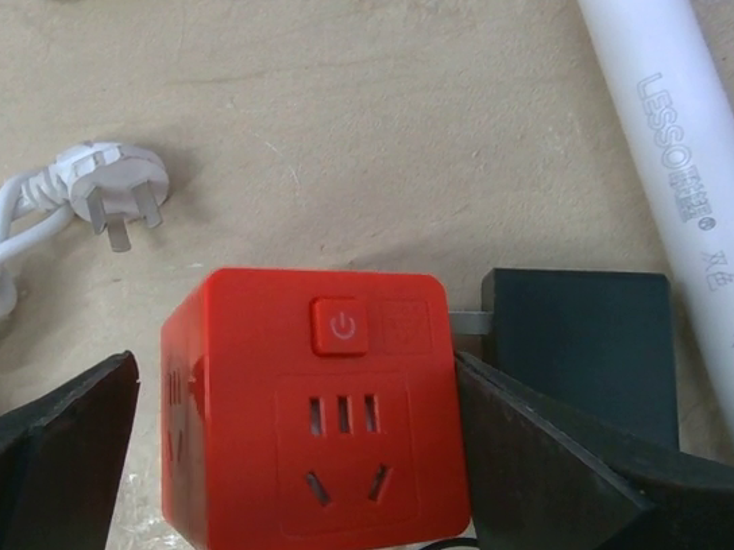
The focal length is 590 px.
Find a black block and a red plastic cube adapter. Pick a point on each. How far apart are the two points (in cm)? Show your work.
Black block: at (579, 343), depth ≈ 14.9 cm
Red plastic cube adapter: at (316, 437), depth ≈ 11.7 cm
Gap across the image ≈ 7.0 cm
Depth gap = 14.9 - 11.7 = 3.2 cm
Distance = √(gap across the image² + depth gap²) = √(7.0² + 3.2²) = 7.7 cm
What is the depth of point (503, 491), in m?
0.108
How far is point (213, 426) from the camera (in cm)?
11.2
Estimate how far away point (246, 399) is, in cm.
11.5
